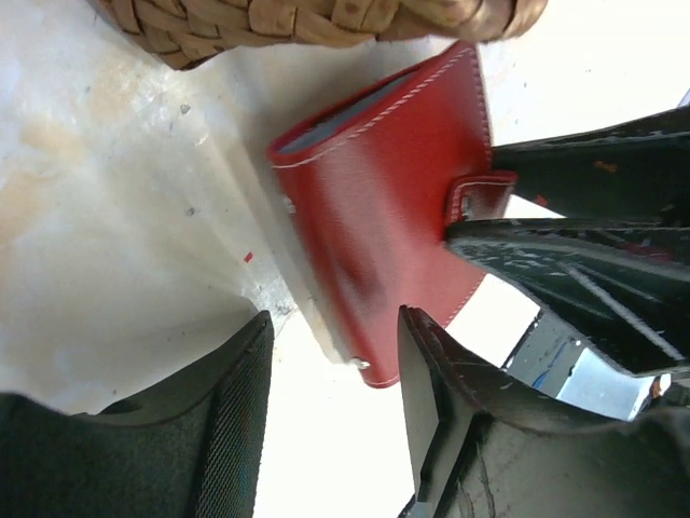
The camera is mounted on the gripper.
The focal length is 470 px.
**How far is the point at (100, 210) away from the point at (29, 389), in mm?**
about 45 millimetres

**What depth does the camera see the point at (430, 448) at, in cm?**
about 9.4 centimetres

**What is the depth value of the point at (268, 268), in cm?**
about 14.8 centimetres

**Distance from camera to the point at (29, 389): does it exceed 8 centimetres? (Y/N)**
Y

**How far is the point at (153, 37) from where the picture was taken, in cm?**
about 9.2 centimetres

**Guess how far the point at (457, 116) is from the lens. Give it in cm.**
about 14.5 centimetres

